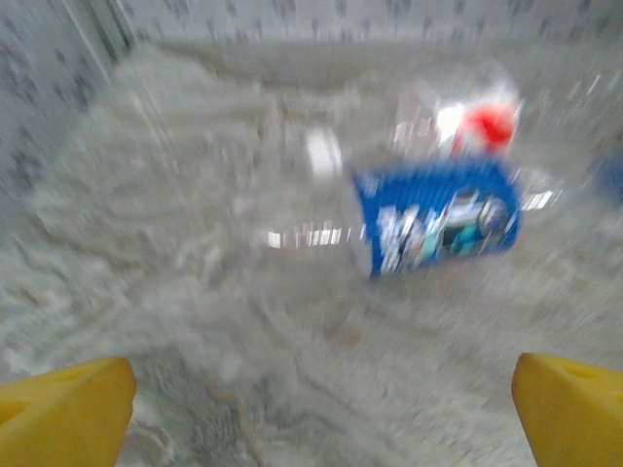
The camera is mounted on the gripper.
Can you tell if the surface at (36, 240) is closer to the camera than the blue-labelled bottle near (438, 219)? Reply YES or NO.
NO
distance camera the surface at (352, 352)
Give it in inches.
7.9 in
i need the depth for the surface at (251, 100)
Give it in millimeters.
329 mm
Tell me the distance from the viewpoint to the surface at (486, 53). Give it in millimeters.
350 mm
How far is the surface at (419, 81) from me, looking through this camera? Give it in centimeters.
33.1 cm
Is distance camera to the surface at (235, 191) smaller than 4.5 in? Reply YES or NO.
NO
